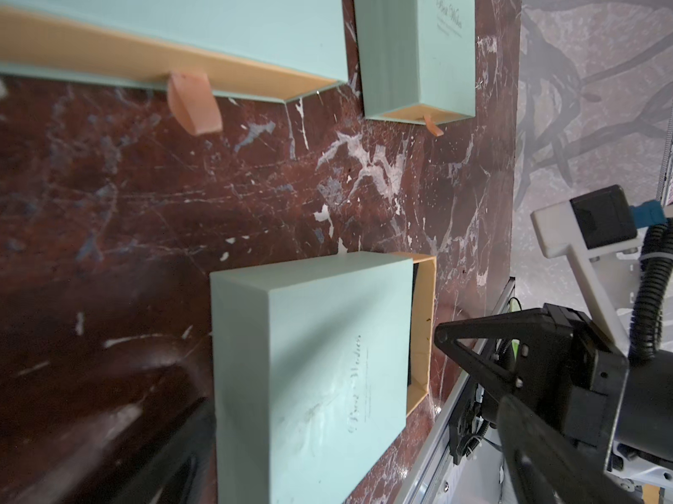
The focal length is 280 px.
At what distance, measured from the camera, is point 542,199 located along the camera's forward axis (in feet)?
1.805

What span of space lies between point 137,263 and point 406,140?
0.588 ft

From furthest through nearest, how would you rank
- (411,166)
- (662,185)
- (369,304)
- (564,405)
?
(662,185)
(411,166)
(564,405)
(369,304)

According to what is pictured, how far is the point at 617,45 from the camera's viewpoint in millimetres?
429

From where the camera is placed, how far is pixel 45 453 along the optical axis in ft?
0.259

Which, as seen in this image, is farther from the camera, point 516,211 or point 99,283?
point 516,211

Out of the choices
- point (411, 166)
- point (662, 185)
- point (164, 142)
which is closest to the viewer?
point (164, 142)

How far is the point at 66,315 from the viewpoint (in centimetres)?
7.9

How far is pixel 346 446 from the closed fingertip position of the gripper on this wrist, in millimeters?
30

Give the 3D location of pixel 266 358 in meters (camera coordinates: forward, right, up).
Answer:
(0.086, -0.021, -0.030)

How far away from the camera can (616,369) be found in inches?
5.24

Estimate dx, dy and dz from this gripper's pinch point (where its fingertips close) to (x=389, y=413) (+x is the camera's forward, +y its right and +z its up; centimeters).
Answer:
(4.2, 1.9, -2.4)

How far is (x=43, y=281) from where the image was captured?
0.248ft

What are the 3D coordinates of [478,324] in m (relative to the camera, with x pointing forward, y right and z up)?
(0.200, 0.104, -0.049)

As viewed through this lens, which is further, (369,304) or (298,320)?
(369,304)

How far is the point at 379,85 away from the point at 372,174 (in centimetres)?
4.6

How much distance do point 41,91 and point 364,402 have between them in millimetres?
135

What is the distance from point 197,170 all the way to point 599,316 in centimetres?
22.0

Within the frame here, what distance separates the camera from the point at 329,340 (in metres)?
0.102

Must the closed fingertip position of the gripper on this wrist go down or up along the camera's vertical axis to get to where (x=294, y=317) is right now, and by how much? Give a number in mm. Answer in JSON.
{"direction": "up", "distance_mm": 31}

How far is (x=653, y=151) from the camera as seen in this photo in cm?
43.3

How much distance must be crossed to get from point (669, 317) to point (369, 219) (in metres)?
0.662

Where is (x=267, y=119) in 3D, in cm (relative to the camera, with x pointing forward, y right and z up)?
(11.8, -2.8, 5.1)

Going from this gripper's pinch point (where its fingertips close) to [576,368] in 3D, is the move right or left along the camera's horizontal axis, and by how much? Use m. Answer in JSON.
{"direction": "right", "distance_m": 0.136}

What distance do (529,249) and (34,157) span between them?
71.4 cm

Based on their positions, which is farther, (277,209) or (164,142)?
(277,209)

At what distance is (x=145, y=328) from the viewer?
0.305 feet
